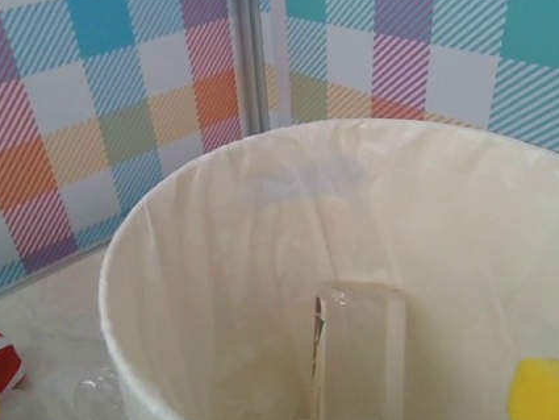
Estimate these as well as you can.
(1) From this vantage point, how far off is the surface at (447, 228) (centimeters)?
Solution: The surface at (447, 228) sits about 36.7 cm away.
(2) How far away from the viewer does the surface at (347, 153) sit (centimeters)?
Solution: About 36.4 cm from the camera.
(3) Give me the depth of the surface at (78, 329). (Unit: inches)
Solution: Roughly 24.3 in from the viewpoint.
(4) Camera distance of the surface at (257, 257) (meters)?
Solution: Depth: 0.383 m.
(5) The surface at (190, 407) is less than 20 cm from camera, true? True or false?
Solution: false
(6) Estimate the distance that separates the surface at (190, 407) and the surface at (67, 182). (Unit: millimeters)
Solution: Close to 531 mm.
